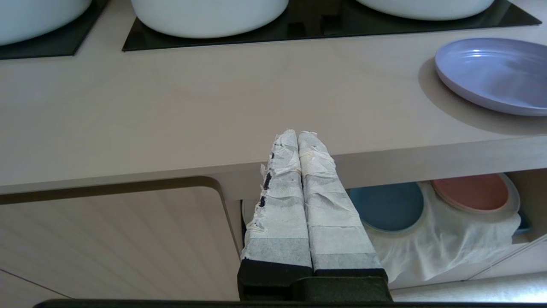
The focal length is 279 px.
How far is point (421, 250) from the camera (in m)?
0.742
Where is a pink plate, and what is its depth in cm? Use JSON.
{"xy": [470, 190], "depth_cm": 79.8}
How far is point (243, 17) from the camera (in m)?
0.497
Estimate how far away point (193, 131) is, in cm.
37.3
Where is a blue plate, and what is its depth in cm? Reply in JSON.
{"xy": [387, 205], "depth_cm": 78.1}
